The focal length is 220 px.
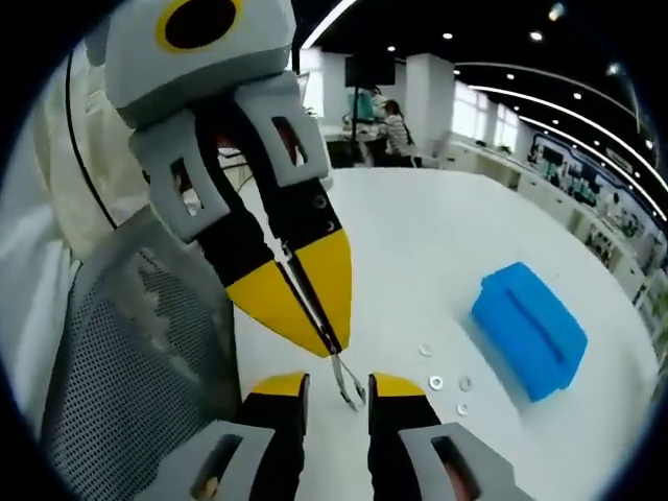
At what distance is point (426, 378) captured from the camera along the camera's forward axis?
18.2 centimetres

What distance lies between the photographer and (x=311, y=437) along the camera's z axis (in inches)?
5.50

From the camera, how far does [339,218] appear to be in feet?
1.366

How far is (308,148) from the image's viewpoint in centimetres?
7.6

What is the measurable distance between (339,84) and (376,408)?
189.33 inches

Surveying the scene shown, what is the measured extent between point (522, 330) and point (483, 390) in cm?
7.5

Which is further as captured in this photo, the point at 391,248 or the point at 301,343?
the point at 391,248

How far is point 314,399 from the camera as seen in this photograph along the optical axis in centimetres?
16.8

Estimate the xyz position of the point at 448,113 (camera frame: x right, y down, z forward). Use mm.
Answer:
(2044, -2821, 2941)

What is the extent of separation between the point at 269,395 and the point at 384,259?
10.73 inches

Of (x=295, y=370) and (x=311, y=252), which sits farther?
(x=295, y=370)

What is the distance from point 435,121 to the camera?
9.896ft

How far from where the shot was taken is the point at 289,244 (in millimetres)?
81

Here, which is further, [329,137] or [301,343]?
[329,137]

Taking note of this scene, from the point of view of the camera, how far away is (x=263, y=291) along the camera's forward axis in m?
0.075

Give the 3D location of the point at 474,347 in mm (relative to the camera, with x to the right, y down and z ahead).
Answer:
(157, 91, 205)

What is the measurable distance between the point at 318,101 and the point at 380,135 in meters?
2.360

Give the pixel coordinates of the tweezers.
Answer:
(340, 375)
